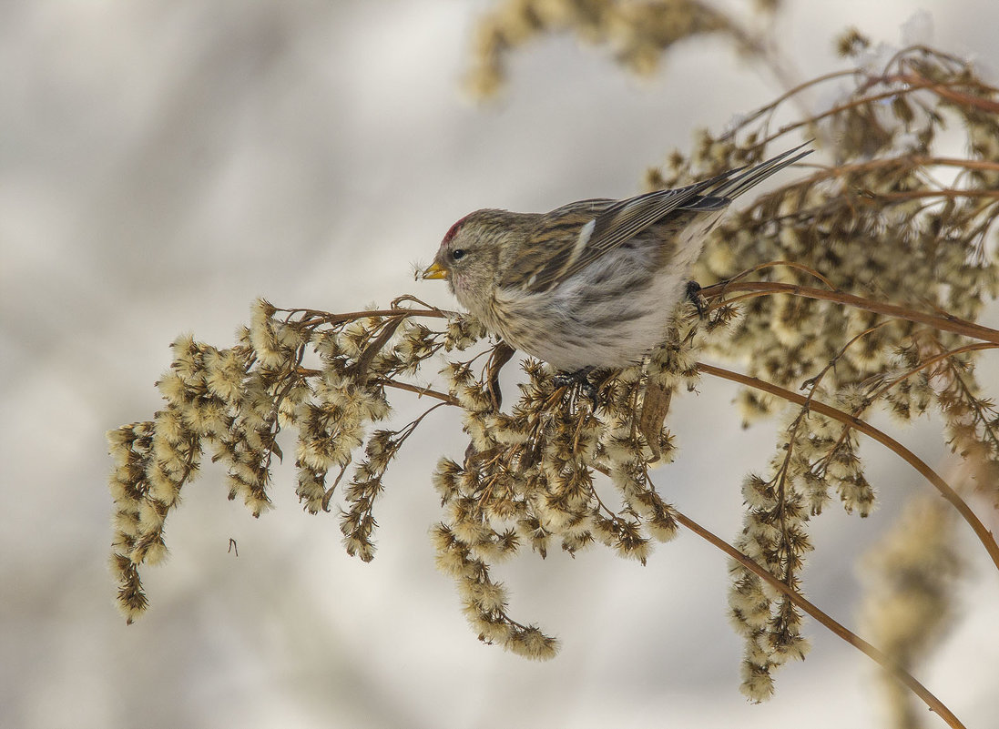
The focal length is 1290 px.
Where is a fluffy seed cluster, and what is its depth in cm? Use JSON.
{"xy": [554, 479], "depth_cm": 34.1}
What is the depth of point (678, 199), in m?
0.404
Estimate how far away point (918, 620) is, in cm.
29.6
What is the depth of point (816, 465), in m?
0.365
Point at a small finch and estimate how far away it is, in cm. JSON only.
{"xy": [590, 268], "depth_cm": 42.8}
